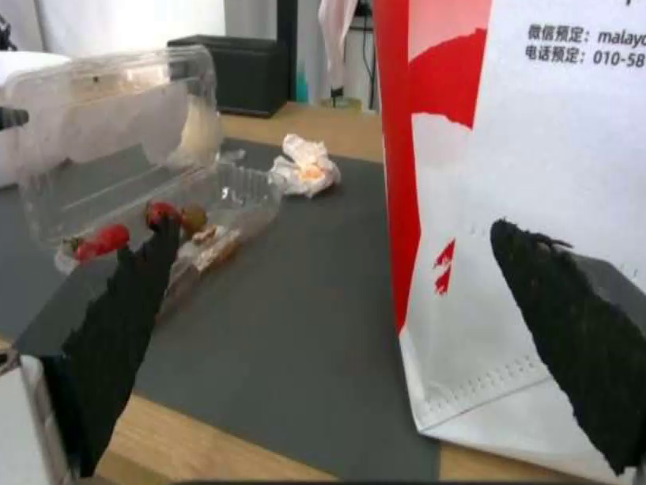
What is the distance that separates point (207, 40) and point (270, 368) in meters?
0.63

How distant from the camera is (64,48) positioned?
987 millimetres

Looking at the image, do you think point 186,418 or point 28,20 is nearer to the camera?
point 186,418

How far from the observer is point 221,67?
69.8 centimetres

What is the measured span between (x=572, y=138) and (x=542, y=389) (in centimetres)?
9.5

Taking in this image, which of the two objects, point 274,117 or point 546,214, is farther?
point 274,117

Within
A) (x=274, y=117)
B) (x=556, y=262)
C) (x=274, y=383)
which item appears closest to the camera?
(x=556, y=262)

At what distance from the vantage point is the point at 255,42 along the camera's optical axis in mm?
746

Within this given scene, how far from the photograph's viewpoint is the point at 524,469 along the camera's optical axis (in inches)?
8.56

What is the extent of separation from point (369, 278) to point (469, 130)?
179 mm

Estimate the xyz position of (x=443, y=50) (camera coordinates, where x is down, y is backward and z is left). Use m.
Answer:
(-0.068, -0.180, -0.057)

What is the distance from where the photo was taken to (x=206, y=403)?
0.24 metres

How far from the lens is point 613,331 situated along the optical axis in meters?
0.08

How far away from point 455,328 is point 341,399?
0.08 m

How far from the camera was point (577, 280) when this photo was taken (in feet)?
0.29

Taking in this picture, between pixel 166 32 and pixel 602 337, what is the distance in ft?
3.25

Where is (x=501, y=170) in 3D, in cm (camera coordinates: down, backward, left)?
(-2.4, -17.4, -8.0)

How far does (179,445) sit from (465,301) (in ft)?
0.55

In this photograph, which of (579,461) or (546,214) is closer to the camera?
(546,214)

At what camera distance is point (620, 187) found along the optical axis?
6.36 inches

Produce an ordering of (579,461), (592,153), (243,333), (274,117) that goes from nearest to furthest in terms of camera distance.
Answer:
(592,153) → (579,461) → (243,333) → (274,117)

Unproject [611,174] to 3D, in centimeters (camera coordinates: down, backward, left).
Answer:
(-2.1, -16.1, -11.9)

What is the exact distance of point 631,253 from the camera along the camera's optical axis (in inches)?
6.61
